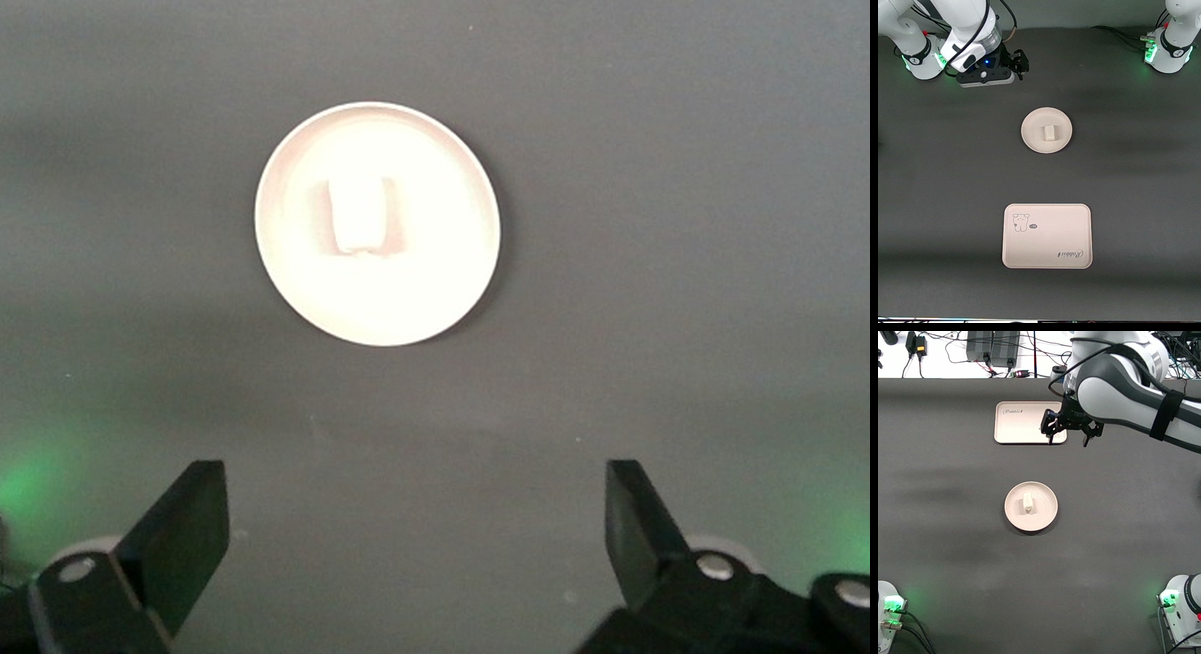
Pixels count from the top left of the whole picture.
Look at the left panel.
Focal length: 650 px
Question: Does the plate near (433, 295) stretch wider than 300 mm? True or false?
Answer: false

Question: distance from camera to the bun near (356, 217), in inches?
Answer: 19.3 in

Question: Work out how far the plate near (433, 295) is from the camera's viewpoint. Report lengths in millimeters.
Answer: 525 mm

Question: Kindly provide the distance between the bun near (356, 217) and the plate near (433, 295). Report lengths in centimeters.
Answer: 9.0 cm

